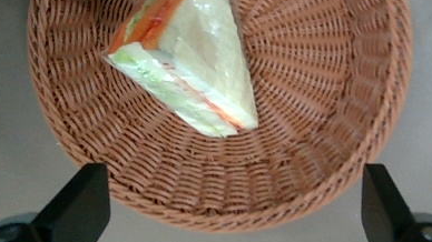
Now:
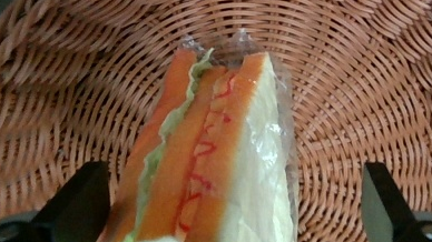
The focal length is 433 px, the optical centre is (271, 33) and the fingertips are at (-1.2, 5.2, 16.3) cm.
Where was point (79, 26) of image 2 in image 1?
out of view
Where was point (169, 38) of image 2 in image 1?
out of view
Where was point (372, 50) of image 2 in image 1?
out of view
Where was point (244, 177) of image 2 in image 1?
[183, 18]
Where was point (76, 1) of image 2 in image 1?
out of view
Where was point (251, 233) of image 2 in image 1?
[190, 49]
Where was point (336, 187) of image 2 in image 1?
[277, 47]
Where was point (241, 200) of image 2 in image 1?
[179, 28]
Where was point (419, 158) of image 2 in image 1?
[337, 24]
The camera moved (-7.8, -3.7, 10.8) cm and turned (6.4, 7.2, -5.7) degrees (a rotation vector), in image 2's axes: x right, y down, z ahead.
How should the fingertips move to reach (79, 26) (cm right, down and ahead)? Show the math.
Match in image 1: out of view, so can't triangulate
Depth by eye ~ 21.9 cm
Right of the camera = (x - centre x) * depth / focal length = (79 - 271) * 21.9 / 433 = -9.7 cm
Down from the camera = (y - centre y) * depth / focal length = (26 - 33) * 21.9 / 433 = -0.4 cm
Offset = (right, down, depth) - fingertips = (-9.7, -0.4, 21.9) - (-1.2, 5.2, 16.3) = (-8.5, -5.6, 5.6) cm
Between the fingers? no
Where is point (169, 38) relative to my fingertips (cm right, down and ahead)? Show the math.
Match in image 1: out of view, so can't triangulate
Depth by eye ~ 24.0 cm
Right of the camera = (x - centre x) * depth / focal length = (169 - 271) * 24.0 / 433 = -5.7 cm
Down from the camera = (y - centre y) * depth / focal length = (38 - 33) * 24.0 / 433 = 0.3 cm
Offset = (right, down, depth) - fingertips = (-5.7, 0.3, 24.0) - (-1.2, 5.2, 16.3) = (-4.5, -4.9, 7.7) cm
Between the fingers? no
